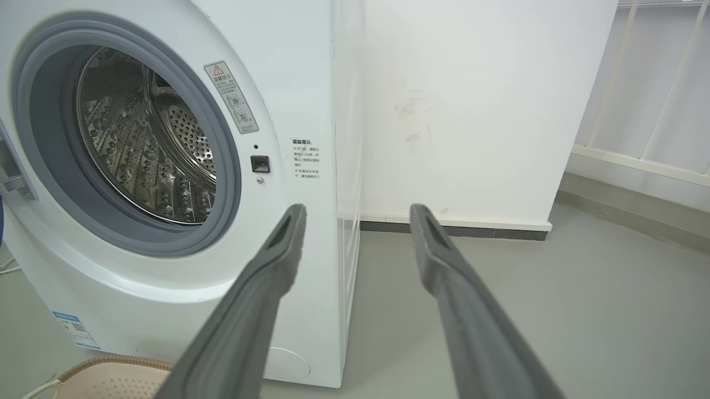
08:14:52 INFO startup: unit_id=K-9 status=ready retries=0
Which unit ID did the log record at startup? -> K-9
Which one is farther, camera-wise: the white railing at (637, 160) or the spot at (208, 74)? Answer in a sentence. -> The white railing at (637, 160) is farther.
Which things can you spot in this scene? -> I can see a front-loading washing machine, part of a beige basket, a white wall, a white railing, a grey floor and two gripper fingers.
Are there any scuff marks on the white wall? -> Yes, a few faint ones.
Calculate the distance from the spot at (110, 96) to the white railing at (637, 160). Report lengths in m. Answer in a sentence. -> I get 1.877 m.
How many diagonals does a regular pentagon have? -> A regular pentagon has five diagonals.
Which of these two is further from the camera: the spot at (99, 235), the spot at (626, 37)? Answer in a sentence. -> The spot at (626, 37) is farther.
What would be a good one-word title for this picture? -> Laundry
